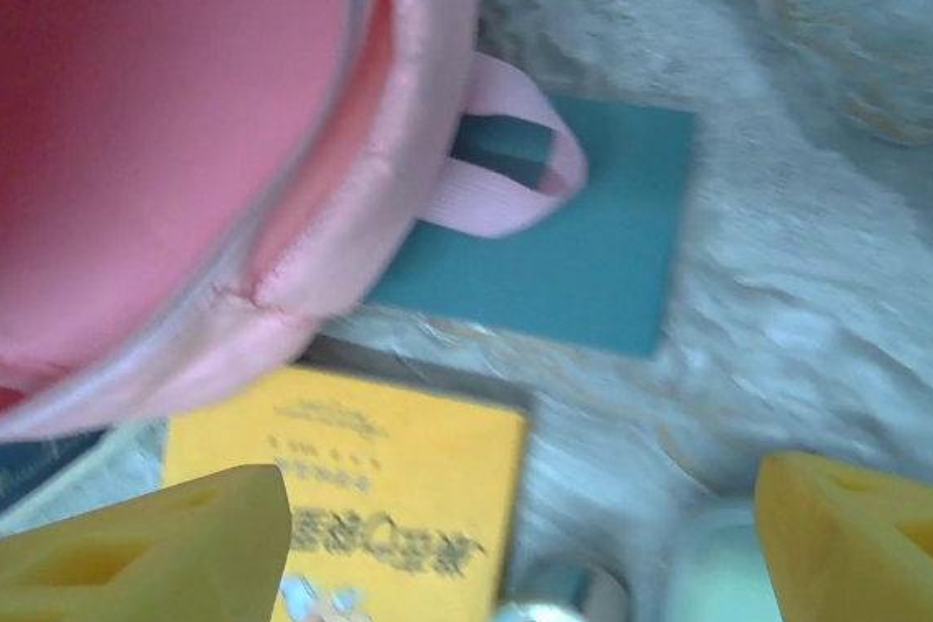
<question>In which lateral direction, left or right, does the yellow book at (379, 484) sit relative to the gripper?</question>
<answer>Looks like left.</answer>
<question>depth of the yellow book at (379, 484)</question>
<answer>The depth is 244 mm.</answer>
